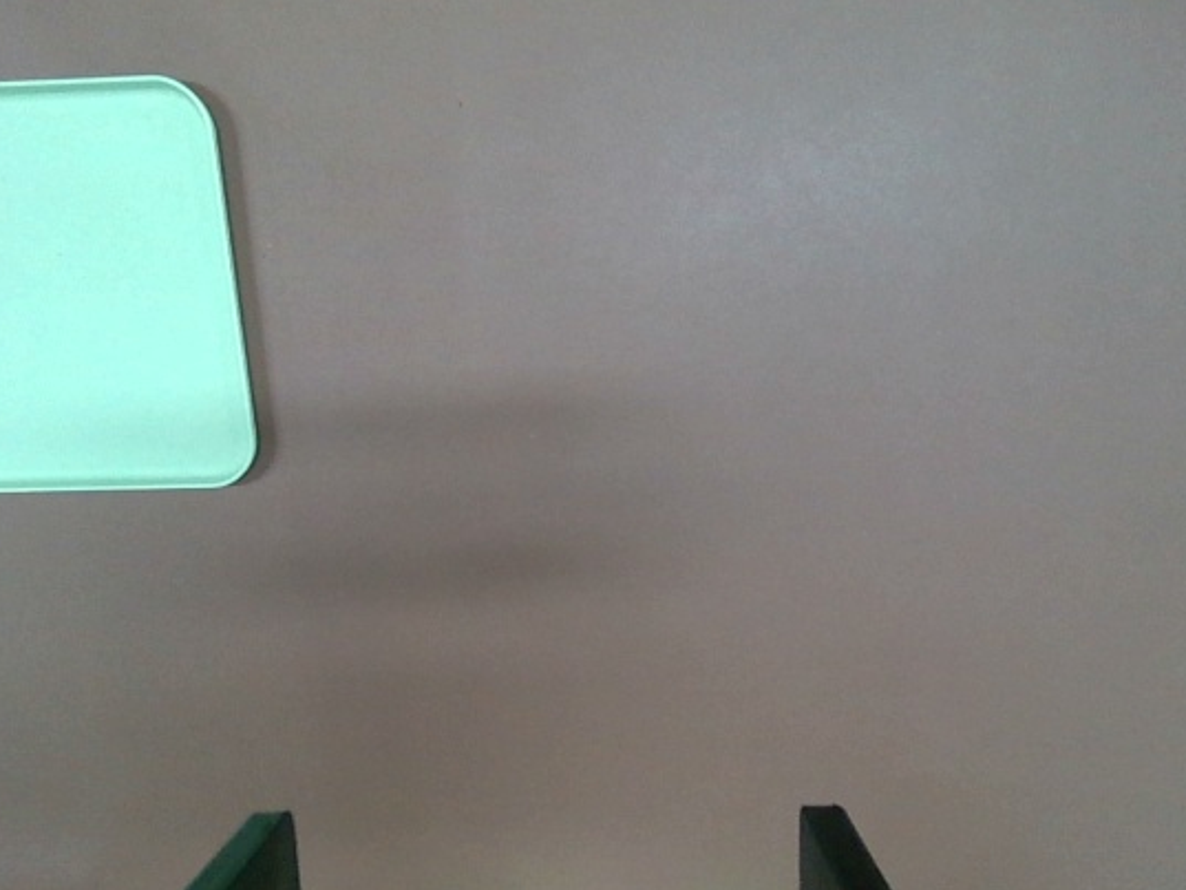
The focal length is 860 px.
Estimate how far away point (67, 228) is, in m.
0.561
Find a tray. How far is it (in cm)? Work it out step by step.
Position in the image: (67, 323)
Endpoints: (67, 79), (75, 488)
Size in pixels = sqrt((75 - 67)**2 + (488 - 79)**2) = 409 px
Physical size ~ 27.0 cm
Distance = focal length * physical size / size in pixels = 860 * 27.0 / 409 = 56.8 cm
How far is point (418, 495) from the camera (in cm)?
60.0
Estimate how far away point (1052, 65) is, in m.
0.510
